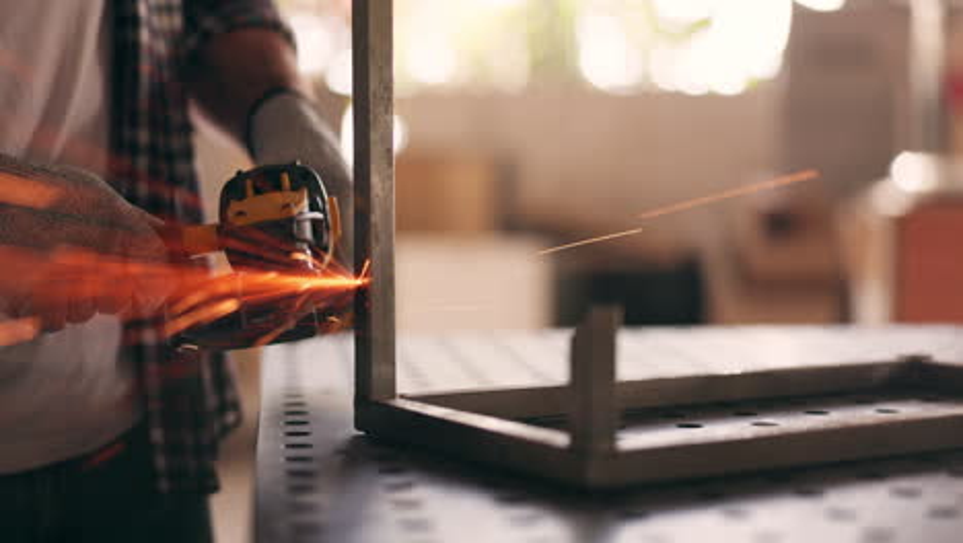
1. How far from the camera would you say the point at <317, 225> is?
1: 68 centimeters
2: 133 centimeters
2: 133 centimeters
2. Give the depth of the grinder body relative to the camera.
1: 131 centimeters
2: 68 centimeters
1: 131 centimeters
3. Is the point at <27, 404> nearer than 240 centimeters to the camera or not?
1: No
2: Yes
2: Yes
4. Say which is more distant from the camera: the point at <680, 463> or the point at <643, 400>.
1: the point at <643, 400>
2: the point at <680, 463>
1: the point at <643, 400>
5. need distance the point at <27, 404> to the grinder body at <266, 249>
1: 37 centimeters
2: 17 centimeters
1: 37 centimeters
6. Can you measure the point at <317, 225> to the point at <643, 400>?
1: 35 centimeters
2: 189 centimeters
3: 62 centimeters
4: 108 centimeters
1: 35 centimeters
